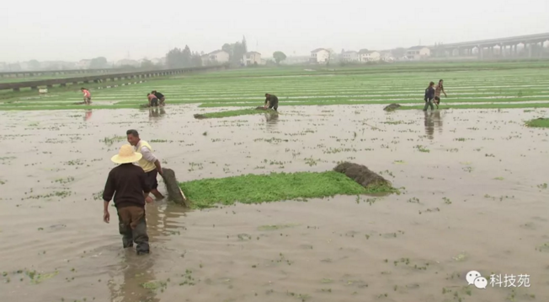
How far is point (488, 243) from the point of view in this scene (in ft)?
25.0

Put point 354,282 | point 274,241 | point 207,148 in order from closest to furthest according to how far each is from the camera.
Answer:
point 354,282 < point 274,241 < point 207,148

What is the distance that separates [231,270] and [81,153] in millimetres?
10738

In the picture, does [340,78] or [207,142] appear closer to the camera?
[207,142]

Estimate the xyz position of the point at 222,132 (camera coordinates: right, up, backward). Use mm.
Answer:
(-2119, 775, -19859)

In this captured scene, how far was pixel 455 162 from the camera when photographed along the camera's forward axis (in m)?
13.1

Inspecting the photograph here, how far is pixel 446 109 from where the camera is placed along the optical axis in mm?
25656

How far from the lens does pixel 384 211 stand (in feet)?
30.2

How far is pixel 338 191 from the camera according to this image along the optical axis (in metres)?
10.4

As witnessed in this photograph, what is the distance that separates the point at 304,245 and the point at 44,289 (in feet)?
12.4

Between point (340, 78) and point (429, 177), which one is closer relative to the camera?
point (429, 177)

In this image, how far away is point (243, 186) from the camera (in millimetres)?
10805

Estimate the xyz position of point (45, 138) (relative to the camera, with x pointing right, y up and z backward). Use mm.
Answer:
(-9132, 486, -19312)

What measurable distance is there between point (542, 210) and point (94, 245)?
26.3 feet

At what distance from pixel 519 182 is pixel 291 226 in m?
5.83

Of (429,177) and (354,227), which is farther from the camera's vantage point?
(429,177)

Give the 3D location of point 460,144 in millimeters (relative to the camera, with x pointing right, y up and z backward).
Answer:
(6017, 205, -15727)

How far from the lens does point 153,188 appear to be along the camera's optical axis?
9.70m

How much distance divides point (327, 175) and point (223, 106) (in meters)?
19.4

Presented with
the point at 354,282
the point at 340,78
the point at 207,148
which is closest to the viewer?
the point at 354,282

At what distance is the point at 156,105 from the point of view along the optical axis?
3061 centimetres

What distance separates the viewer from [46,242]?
810 cm

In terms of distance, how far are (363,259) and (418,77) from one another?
177 feet
